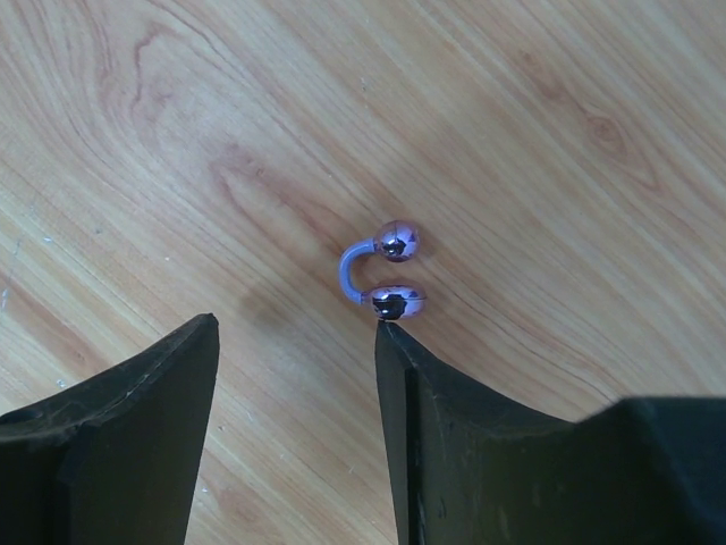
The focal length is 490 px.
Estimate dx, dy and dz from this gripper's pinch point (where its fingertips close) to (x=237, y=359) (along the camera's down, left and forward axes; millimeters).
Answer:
(13, 23, 20)

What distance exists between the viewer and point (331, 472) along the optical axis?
180 mm

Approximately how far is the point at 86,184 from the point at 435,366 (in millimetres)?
126

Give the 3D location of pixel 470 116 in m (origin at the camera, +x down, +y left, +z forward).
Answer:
(-0.044, -0.030, 0.141)

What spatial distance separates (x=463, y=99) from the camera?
14.0cm

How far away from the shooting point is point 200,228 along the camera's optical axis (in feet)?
0.506

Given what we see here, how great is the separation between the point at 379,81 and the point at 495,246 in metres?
0.060

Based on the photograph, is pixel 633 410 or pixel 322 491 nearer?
pixel 633 410

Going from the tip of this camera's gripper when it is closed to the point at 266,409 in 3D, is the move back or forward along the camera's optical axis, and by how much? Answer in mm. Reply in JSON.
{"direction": "forward", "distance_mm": 25}

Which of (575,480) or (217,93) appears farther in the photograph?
(217,93)

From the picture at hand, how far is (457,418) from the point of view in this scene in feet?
0.241

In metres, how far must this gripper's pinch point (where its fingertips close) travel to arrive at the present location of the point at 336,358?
0.024

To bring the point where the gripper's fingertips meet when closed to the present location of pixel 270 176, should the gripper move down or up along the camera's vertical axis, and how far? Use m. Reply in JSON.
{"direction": "up", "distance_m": 0.047}

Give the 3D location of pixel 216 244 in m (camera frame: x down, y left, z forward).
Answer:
(-0.009, 0.048, 0.156)

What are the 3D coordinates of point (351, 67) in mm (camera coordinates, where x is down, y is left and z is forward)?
(-58, 4, 138)

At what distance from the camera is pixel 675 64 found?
5.34 inches

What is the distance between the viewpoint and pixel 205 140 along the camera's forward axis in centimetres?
14.6

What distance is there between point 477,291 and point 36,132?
150 mm

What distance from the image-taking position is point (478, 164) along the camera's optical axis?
14.5cm

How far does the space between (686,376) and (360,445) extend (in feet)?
0.350

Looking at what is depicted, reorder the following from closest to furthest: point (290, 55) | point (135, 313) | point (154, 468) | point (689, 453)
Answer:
point (689, 453)
point (154, 468)
point (290, 55)
point (135, 313)

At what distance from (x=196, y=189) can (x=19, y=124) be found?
0.063 m

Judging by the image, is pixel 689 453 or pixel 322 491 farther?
pixel 322 491

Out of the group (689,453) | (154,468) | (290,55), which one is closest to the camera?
(689,453)

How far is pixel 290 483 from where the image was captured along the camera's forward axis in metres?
0.182

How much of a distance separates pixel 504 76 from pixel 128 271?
0.133 meters

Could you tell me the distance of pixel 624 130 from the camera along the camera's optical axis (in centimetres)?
14.1
